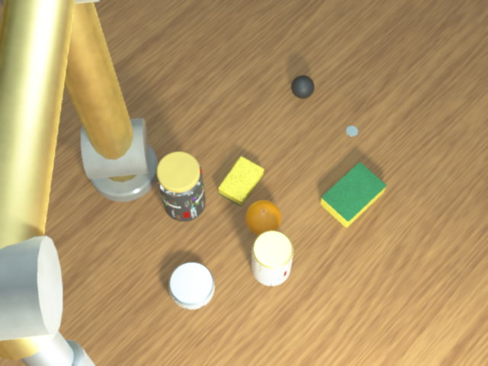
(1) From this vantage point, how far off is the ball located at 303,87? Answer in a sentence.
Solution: Relative to the camera, the ball located at 303,87 sits at a depth of 1.46 metres.
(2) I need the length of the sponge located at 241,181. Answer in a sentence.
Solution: The estimated length of the sponge located at 241,181 is 0.09 metres.
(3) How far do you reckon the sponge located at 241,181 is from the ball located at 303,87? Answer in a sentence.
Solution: From the sponge located at 241,181 to the ball located at 303,87 it is 0.25 metres.
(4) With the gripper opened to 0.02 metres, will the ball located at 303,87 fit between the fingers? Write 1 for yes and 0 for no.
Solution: 0
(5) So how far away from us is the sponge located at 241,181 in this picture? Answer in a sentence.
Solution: The distance between the lens and the sponge located at 241,181 is 1.39 metres.
